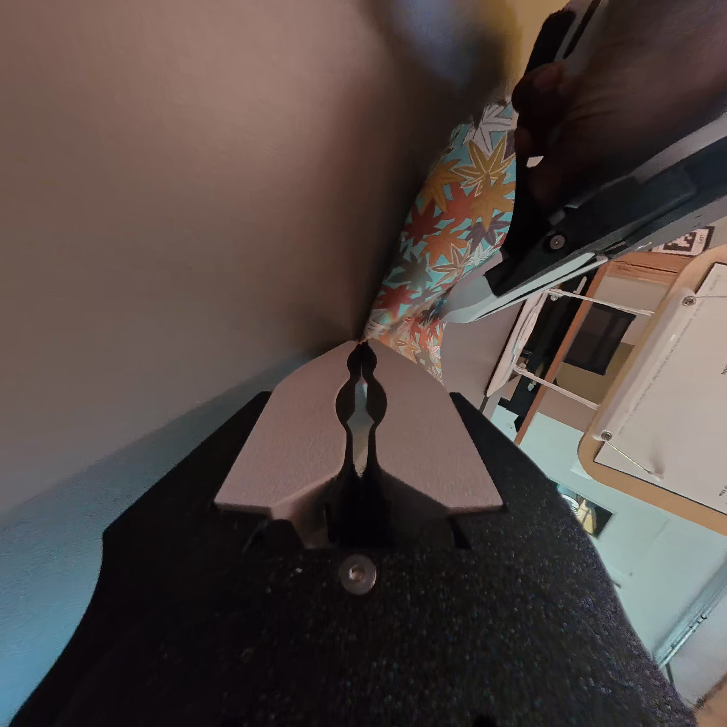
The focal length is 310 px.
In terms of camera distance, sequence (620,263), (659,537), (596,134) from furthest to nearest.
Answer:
(659,537), (620,263), (596,134)

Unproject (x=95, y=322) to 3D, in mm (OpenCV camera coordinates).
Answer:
(-59, -9, 67)

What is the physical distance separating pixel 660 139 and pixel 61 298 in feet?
0.579

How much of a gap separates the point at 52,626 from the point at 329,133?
6.44 inches

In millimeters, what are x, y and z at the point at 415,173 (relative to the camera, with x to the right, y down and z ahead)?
(23, -82, 132)

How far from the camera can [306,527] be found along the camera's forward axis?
72 mm

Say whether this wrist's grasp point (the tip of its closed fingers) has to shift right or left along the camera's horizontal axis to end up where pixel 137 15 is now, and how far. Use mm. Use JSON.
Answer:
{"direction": "left", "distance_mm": 38}

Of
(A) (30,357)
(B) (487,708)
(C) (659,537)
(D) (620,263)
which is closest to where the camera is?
(B) (487,708)

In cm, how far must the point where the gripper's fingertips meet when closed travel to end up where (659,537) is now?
534.8

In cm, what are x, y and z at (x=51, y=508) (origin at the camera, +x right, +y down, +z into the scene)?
(-7.6, 3.5, 7.4)

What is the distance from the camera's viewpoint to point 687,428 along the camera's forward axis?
15.46 inches

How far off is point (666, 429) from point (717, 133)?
1.484ft

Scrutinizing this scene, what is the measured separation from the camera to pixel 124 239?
0.213 ft

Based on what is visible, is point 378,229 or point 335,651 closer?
point 335,651

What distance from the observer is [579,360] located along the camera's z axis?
2076mm

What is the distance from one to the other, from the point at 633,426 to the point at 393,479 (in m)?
0.502

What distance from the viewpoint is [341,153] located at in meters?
0.099

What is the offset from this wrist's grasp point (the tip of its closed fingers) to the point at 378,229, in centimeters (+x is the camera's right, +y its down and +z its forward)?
(0.8, -4.8, -1.7)

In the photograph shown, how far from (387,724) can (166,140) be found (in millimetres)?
104

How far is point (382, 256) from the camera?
0.137 m

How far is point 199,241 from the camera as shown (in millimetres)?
76

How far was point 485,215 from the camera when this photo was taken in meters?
0.109

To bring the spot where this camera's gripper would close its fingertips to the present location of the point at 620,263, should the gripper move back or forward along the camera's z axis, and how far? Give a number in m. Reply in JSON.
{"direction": "forward", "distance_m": 1.995}

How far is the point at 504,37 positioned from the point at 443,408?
17.8 centimetres

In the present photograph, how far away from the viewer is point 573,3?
12.7 centimetres

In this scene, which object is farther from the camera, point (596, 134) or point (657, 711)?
point (596, 134)
